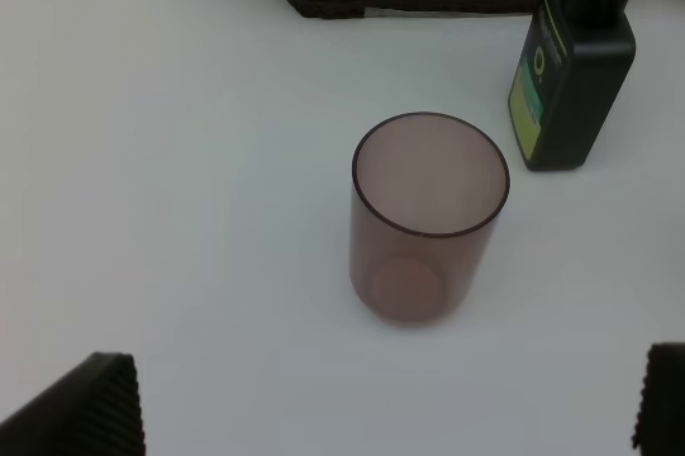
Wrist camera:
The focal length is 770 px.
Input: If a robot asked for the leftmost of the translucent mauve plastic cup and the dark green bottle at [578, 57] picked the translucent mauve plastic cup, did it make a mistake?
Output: no
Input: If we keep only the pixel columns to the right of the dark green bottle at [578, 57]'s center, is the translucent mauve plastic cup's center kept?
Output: no
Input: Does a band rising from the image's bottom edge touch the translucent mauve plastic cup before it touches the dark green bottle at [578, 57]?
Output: yes
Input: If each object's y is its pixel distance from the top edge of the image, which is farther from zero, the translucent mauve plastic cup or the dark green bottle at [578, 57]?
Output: the translucent mauve plastic cup
